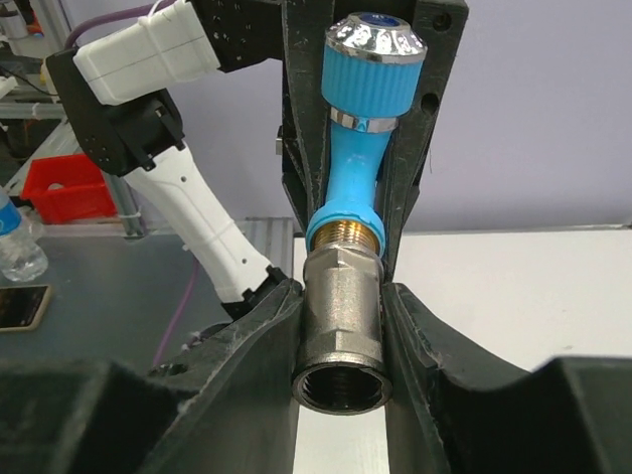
In camera coordinates, the spot at pixel (268, 242) has a depth of 80.9 cm.
The camera's distance to the spot at pixel (558, 176) is greater than its distance to the spot at pixel (228, 265) by 26.1 cm.
The estimated depth of the spot at pixel (73, 90) from the camera is 42.4 cm.
Going straight from the spot at pixel (292, 161) to the spot at pixel (250, 138) covers 53.6 cm.
